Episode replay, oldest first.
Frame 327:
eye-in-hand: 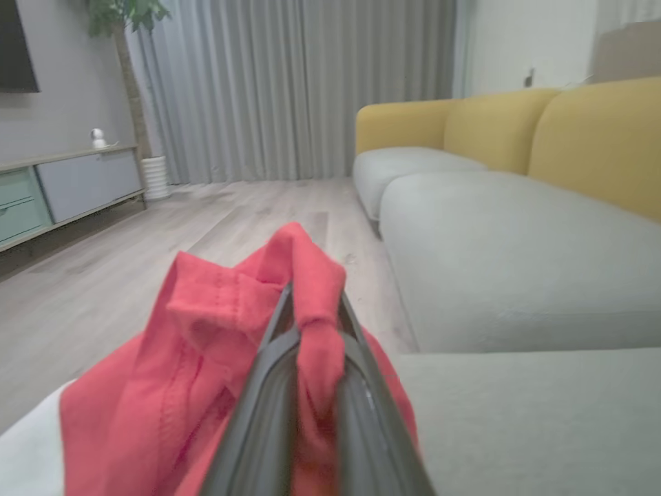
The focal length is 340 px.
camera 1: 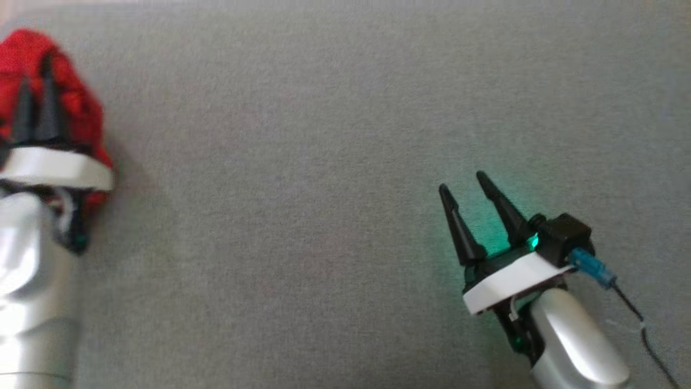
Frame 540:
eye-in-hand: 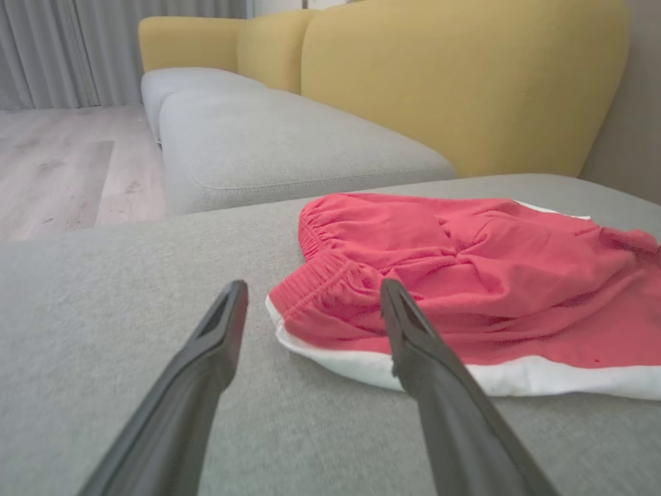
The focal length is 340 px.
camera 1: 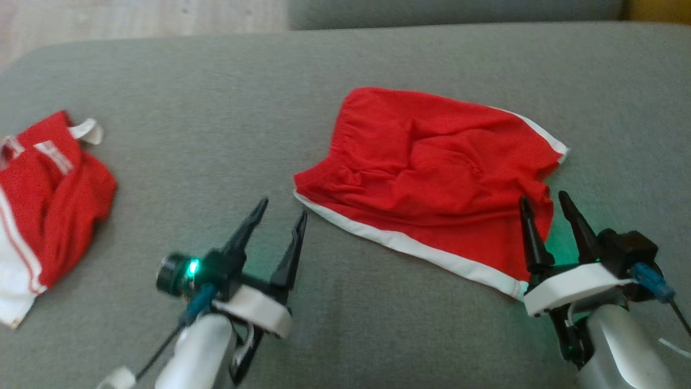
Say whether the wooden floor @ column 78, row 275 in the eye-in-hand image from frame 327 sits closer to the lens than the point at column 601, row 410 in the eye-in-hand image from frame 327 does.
No

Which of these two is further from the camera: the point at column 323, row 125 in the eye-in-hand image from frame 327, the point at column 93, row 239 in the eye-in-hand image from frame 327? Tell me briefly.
That's the point at column 323, row 125 in the eye-in-hand image from frame 327.

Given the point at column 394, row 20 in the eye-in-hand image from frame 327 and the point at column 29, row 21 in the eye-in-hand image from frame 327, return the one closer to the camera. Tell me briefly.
The point at column 29, row 21 in the eye-in-hand image from frame 327, it seems.

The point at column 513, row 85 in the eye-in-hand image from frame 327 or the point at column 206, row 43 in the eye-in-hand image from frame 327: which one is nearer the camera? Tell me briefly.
Looks like the point at column 513, row 85 in the eye-in-hand image from frame 327.

